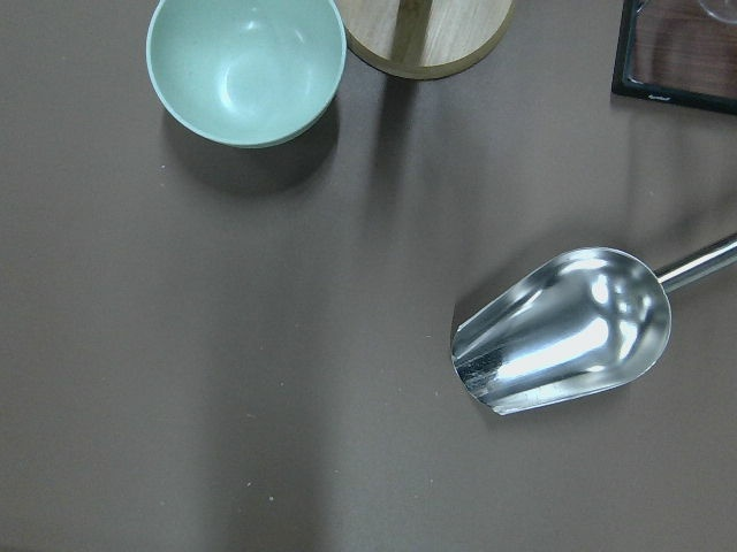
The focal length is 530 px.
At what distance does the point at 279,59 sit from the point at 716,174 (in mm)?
346

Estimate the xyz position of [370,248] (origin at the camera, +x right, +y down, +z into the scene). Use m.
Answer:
(0.000, -0.019, 0.403)

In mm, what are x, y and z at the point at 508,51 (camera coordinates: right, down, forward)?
(108, -174, 415)

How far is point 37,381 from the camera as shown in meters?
0.394

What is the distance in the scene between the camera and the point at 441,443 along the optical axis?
0.392 metres

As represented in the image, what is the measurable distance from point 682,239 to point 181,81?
38.8cm

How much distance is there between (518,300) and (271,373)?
0.616 feet

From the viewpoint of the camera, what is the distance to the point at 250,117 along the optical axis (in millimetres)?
399

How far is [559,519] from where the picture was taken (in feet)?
1.272

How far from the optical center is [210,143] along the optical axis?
408 millimetres

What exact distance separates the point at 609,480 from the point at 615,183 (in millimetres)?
222

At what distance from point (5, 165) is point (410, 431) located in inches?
14.51

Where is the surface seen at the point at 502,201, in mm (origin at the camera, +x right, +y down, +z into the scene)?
(101, -55, 406)

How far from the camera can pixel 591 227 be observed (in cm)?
40.4

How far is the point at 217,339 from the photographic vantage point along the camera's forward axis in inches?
15.63

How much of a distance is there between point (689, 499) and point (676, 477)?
0.018 metres

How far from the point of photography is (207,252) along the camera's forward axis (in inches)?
15.82

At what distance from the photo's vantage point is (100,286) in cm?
40.0
